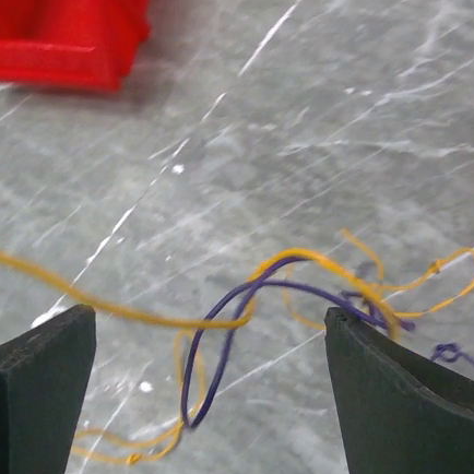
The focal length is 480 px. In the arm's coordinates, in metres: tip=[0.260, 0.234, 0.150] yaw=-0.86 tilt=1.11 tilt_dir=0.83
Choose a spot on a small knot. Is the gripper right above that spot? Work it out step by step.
Small knot: at (447, 352)
Spot straight below the gripper: (271, 342)
Error right in the image ≈ 0.097 m
Error up in the image ≈ -0.007 m
Image right, in the arm's axes = (cos(yaw), sin(yaw)) = (cos(-0.86), sin(-0.86)) = (0.652, -0.758)
Image up, in the arm's axes = (-sin(yaw), cos(yaw)) = (0.758, 0.652)
Move = error right × image right + error up × image up = 0.097 × (0.652, -0.758) + (-0.007) × (0.758, 0.652) = (0.058, -0.078) m
Target = tip + move = (0.260, 0.234) + (0.058, -0.078) = (0.318, 0.156) m
Length of the move = √(0.058² + (-0.078)²) = 0.097 m
Lined up (within 0.02 m)? 0.097 ≥ 0.02, so no
